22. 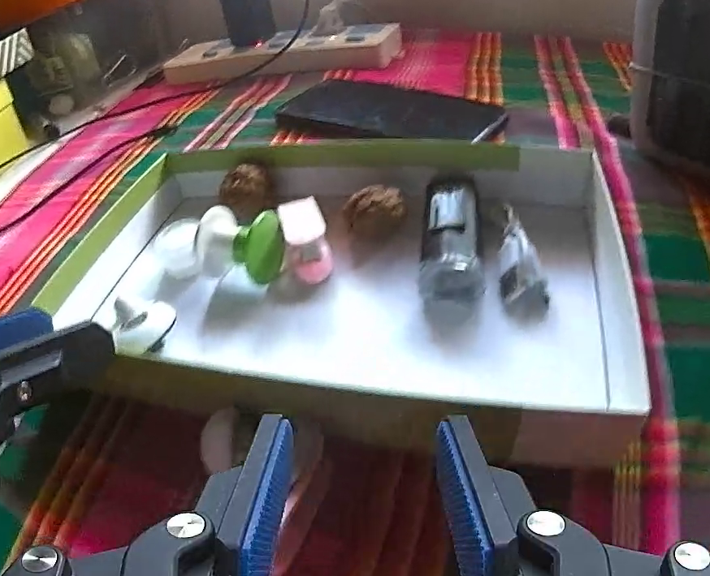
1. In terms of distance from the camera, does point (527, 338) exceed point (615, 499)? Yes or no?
yes
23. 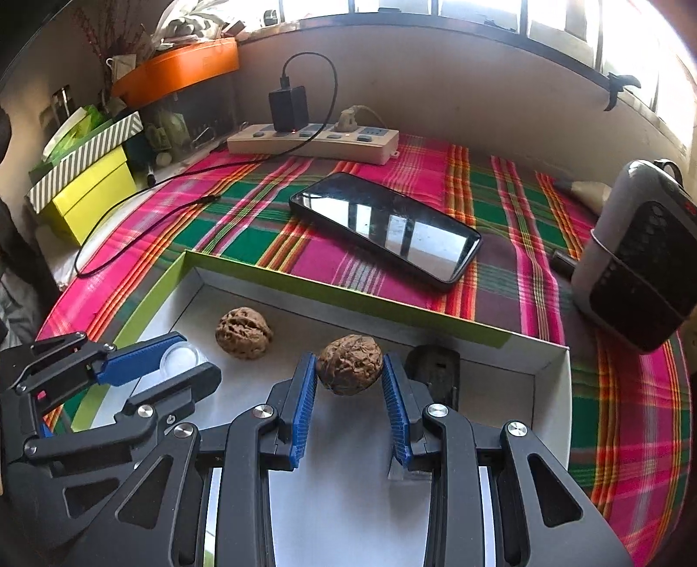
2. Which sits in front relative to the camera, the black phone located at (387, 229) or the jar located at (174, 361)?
jar
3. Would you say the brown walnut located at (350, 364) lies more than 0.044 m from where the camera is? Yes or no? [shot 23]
yes
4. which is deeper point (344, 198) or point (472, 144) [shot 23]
point (472, 144)
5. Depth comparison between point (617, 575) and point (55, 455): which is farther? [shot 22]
point (55, 455)
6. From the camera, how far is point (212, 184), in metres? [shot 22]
0.287
